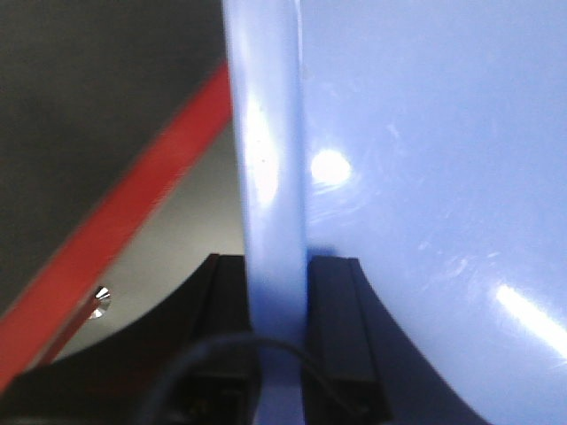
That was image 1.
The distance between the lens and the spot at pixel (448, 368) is 6.5 inches.
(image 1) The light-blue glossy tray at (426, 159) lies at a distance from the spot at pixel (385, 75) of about 1.2 inches.
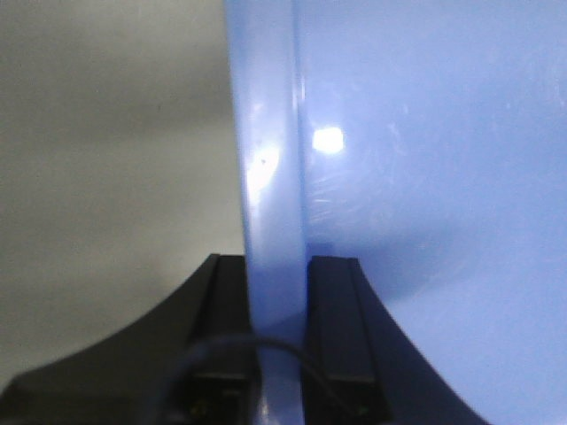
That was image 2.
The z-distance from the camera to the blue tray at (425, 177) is 5.0 inches.
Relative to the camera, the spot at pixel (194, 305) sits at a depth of 3.3 inches.
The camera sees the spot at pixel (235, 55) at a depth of 3.4 inches.
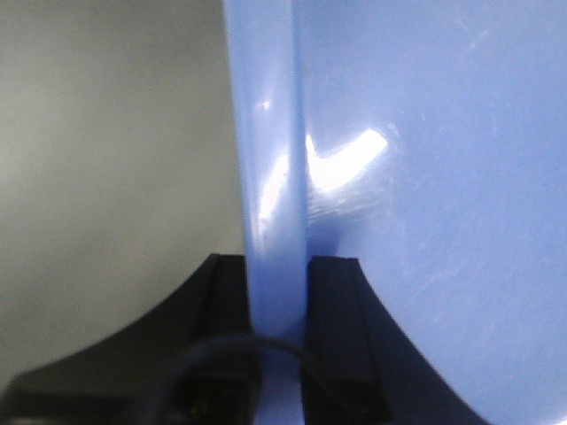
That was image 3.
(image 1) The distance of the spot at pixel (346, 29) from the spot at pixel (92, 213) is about 8.0 inches.
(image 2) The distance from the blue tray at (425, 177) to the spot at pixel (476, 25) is 1.7 inches.
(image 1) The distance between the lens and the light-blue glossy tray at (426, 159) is 5.9 inches.
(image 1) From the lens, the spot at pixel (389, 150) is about 5.8 inches away.
